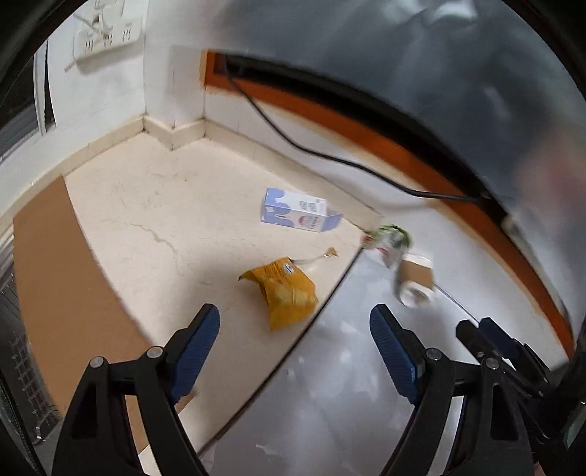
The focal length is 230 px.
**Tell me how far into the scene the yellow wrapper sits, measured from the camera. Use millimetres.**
212

